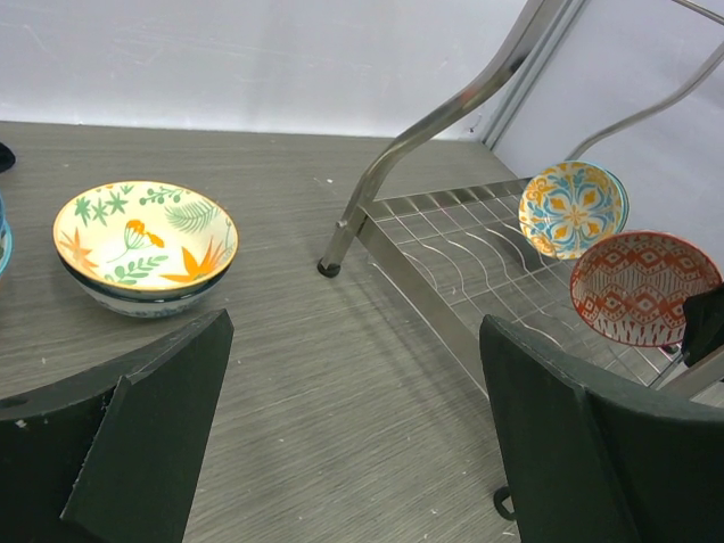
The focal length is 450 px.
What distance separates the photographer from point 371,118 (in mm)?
712

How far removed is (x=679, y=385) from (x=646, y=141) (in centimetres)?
48.7

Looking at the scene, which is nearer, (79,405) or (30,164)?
(79,405)

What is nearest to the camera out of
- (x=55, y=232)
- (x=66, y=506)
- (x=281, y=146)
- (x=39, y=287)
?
(x=66, y=506)

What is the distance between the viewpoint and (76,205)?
0.317 m

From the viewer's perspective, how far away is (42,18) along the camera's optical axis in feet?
1.374

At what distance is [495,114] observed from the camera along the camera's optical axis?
856 millimetres

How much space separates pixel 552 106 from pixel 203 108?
1.950 ft

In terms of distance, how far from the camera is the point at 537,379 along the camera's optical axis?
10.3cm

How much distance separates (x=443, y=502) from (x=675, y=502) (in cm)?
30.3

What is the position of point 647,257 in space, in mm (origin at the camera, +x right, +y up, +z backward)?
(262, 13, -407)

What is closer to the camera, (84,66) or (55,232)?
(55,232)

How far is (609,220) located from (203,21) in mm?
529

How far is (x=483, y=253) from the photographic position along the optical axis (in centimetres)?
58.3

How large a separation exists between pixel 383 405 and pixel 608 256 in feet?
0.838

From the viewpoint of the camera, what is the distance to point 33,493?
0.201 ft

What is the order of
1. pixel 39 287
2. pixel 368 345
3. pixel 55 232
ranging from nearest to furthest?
pixel 55 232, pixel 39 287, pixel 368 345

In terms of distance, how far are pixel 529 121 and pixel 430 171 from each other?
0.915 feet

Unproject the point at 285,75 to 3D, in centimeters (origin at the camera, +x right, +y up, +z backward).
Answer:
(-10.1, 25.7, -58.4)

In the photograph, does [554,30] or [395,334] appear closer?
[395,334]

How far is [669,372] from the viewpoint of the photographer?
522mm

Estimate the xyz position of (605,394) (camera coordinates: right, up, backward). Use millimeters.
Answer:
(44, -23, -81)

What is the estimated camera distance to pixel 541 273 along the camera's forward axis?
0.601 m
